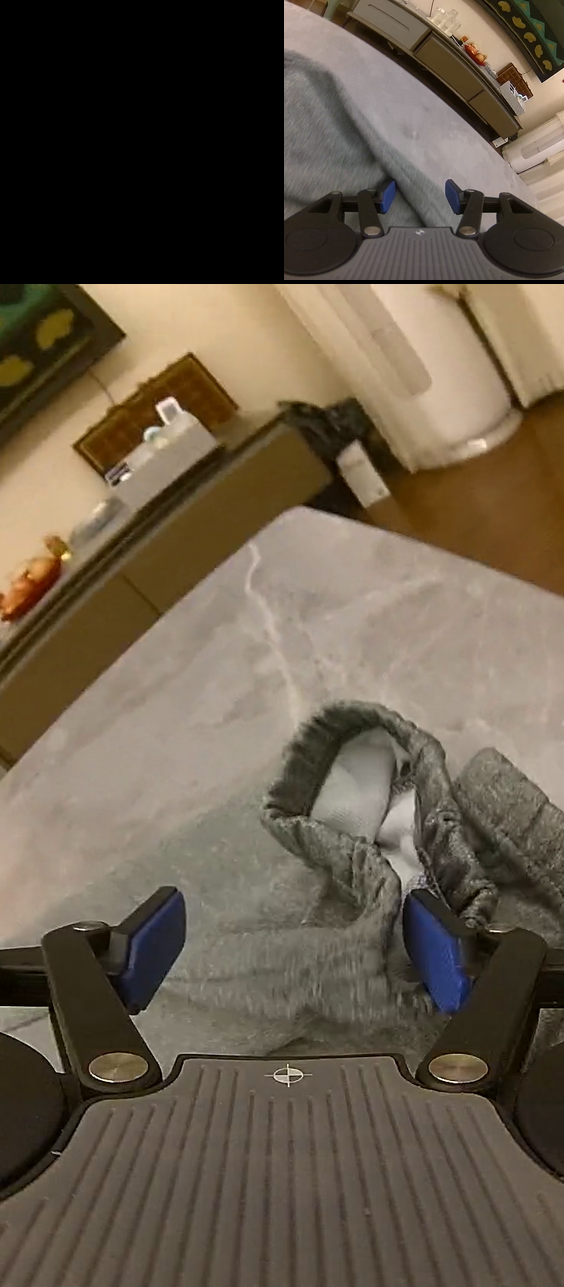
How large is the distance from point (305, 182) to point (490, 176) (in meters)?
0.336

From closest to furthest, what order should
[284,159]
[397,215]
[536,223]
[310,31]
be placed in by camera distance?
[536,223], [284,159], [397,215], [310,31]

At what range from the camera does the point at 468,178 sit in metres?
0.272

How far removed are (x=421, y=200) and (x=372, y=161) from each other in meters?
0.067

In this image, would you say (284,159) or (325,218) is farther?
(284,159)

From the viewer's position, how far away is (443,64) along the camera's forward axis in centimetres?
106.4

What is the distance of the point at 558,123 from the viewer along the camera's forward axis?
1200 mm

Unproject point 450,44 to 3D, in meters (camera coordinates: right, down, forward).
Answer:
(0.183, -0.665, 0.974)

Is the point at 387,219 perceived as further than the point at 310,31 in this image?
No

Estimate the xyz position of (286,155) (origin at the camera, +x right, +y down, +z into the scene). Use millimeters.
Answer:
(-125, 12, 107)

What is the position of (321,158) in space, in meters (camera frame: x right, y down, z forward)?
(-0.100, 0.017, 0.134)

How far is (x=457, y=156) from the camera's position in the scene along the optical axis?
0.925 feet

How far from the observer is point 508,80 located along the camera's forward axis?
1.290 m

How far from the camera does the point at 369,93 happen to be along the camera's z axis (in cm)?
21.9

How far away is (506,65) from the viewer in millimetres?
1268

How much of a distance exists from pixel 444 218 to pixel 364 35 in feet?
4.506

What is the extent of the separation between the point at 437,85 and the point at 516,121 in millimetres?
762

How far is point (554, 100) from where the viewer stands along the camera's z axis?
1.311 meters

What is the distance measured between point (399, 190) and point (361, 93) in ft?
0.464

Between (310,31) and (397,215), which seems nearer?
(397,215)

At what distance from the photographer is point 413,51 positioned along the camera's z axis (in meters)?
1.060

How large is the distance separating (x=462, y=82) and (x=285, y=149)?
1187 millimetres

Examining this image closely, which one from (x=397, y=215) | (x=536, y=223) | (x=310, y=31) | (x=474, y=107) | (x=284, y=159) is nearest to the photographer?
(x=536, y=223)
